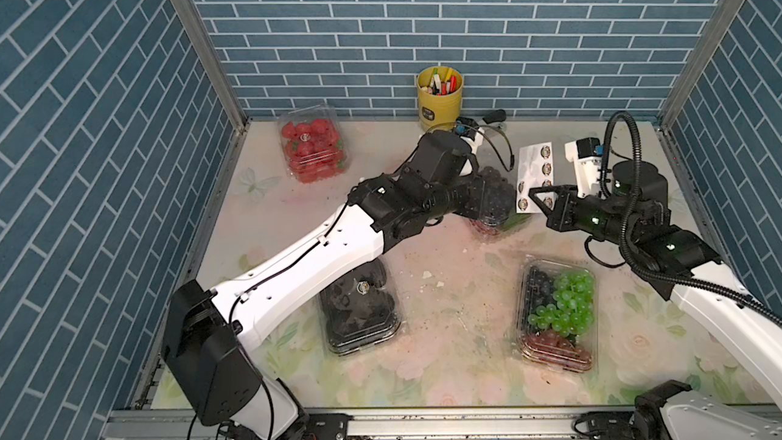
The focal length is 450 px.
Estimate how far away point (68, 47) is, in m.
0.688
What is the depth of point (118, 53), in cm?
79.7
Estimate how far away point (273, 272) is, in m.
0.459
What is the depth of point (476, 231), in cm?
100.5
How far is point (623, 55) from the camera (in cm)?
111.7
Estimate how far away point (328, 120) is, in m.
1.132
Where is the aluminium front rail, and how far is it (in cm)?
(537, 434), 76.8 cm
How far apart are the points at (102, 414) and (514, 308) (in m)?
0.741
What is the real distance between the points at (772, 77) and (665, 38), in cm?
25.9
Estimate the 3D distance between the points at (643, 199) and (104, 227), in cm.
85.3
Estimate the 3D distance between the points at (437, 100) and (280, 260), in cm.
71.0
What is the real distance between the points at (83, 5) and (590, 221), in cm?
86.0
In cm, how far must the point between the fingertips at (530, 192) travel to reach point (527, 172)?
3.6
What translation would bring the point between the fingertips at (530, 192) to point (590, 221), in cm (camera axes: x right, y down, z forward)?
6.4, 3.5, -11.4
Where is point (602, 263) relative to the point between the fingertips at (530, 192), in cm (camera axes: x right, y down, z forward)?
7.8, 9.5, -12.1
